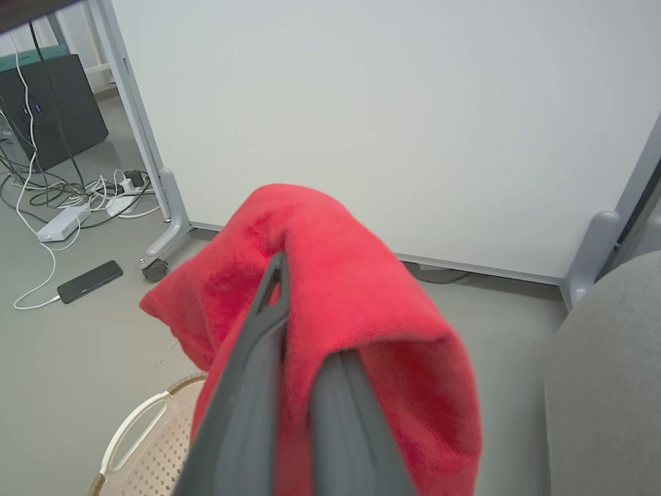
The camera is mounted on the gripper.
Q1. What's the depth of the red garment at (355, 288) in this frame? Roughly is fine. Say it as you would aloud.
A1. Seventy-one millimetres

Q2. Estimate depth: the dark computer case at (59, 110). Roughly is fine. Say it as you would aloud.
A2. One thousand four hundred seventy-five millimetres

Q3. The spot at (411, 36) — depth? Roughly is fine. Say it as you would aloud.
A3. Five hundred twenty-eight millimetres

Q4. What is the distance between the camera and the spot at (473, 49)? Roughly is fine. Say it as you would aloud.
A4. Five hundred seventeen millimetres

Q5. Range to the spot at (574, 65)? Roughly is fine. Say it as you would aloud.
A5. Four hundred ninety-five millimetres

